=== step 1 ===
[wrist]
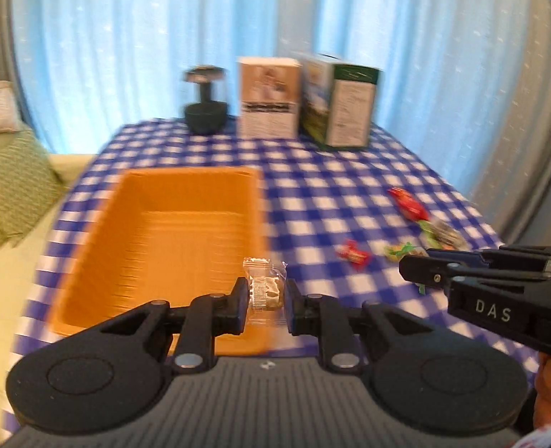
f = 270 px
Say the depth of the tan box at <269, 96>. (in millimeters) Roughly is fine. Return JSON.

{"result_mm": 554}

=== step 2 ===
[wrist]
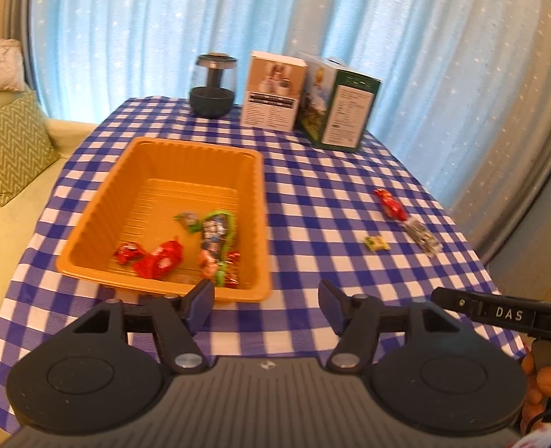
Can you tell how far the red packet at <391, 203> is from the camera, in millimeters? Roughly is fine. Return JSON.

{"result_mm": 462}

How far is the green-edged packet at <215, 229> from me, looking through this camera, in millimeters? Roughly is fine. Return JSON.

{"result_mm": 325}

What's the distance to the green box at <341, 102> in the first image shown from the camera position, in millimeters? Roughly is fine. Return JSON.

{"result_mm": 505}

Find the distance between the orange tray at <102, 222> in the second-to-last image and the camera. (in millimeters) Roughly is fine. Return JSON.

{"result_mm": 285}

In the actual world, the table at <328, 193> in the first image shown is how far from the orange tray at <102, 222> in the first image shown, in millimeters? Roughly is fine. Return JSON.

{"result_mm": 360}

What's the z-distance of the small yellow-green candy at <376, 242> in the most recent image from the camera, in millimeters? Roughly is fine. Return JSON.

{"result_mm": 406}

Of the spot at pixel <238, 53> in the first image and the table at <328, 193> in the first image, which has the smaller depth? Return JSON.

{"result": "table at <328, 193> in the first image"}

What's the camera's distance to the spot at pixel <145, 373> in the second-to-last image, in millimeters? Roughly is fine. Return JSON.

{"result_mm": 51}

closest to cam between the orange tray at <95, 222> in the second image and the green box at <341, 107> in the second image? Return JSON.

{"result": "orange tray"}

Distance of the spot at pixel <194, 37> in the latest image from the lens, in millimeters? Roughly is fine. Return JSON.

{"result_mm": 729}

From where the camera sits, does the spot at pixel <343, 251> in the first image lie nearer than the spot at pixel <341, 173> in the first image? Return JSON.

{"result": true}

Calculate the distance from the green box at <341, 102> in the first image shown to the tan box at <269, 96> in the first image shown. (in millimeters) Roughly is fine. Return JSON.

{"result_mm": 162}

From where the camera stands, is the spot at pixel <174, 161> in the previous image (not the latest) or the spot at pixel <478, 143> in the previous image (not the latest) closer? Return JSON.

{"result": "spot at pixel <174, 161> in the previous image (not the latest)"}

